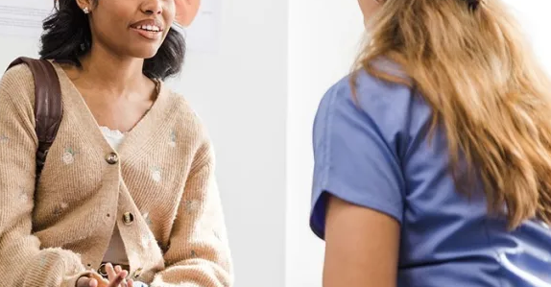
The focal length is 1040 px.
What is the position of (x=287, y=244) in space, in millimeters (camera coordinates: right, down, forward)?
(40, 345, 3576)

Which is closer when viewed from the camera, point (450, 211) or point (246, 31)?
point (450, 211)

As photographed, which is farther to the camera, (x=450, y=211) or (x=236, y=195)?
(x=236, y=195)

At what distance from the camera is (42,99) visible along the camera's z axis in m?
2.11

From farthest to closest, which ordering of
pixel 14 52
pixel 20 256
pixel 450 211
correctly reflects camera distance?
pixel 14 52 > pixel 20 256 > pixel 450 211

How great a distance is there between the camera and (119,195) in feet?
6.97

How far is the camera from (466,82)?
4.17ft

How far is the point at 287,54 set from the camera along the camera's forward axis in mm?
3444

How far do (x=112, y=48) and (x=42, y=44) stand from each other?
0.62ft

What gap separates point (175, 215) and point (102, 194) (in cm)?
21

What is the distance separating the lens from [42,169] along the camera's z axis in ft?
6.89

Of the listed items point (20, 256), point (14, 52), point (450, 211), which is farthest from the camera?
point (14, 52)

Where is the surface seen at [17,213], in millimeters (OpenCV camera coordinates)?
(-500, 136, 1994)

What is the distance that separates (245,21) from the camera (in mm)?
3366

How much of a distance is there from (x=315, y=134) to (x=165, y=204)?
962mm

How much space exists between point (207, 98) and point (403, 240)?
2.06 m

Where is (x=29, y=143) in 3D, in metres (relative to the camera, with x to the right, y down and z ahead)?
(-0.49, 0.00, 2.06)

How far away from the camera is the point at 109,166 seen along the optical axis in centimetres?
212

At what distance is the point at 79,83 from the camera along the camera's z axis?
7.37 ft

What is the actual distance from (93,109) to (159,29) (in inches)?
9.2

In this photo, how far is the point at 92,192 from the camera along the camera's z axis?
2.10m

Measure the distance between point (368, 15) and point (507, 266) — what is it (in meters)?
0.39

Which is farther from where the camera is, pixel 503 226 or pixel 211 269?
pixel 211 269
